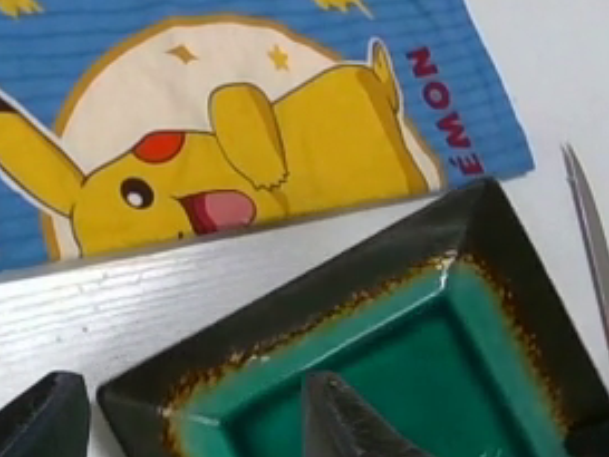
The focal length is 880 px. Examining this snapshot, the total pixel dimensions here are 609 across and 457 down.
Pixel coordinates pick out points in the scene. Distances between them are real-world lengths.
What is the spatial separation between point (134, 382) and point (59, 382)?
0.24 m

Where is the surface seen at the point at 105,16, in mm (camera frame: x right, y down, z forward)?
(-103, -109, 451)

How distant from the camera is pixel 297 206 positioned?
0.47 meters

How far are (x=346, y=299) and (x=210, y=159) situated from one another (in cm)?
11.3

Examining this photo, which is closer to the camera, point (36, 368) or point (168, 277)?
point (36, 368)

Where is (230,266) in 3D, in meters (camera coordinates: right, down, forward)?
(-0.038, 0.019, 0.441)

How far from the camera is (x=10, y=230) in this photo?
0.38m

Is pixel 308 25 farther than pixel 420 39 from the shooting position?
No

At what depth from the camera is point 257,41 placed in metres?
0.50

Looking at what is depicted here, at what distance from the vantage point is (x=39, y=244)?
0.38 m

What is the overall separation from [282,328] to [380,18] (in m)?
0.26

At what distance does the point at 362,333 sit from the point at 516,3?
35.6 cm

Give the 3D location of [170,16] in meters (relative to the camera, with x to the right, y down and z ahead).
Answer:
(-0.073, -0.114, 0.474)

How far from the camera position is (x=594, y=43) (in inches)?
27.41

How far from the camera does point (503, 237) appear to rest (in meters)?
0.41

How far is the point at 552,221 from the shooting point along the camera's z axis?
59.1 cm

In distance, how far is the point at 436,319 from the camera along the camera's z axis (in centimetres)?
40.7

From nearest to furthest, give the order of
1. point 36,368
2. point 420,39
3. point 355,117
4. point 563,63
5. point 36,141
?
1. point 36,368
2. point 36,141
3. point 355,117
4. point 420,39
5. point 563,63

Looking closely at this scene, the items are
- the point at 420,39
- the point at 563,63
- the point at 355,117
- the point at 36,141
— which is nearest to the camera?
the point at 36,141

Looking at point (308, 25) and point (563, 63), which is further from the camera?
point (563, 63)

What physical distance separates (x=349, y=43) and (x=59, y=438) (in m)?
0.45

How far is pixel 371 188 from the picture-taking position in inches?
19.87

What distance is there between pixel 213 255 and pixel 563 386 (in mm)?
177
